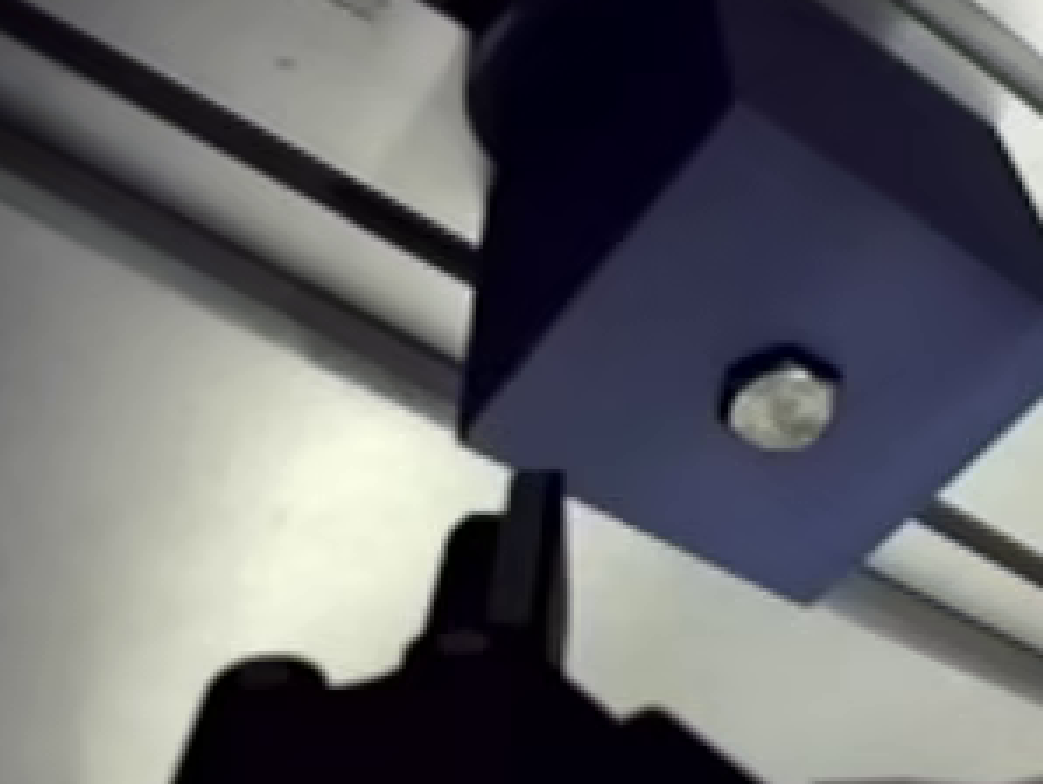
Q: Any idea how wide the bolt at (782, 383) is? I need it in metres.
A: It's about 0.018m across.
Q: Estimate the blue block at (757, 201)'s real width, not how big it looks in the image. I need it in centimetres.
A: About 10.9cm, judging by the image.
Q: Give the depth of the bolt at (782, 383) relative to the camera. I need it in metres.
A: 0.206m from the camera.
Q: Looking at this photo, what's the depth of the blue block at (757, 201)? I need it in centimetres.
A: 18.8cm or so.
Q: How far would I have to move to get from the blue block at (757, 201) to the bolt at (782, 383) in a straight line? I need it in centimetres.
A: My estimate is 3.2cm.
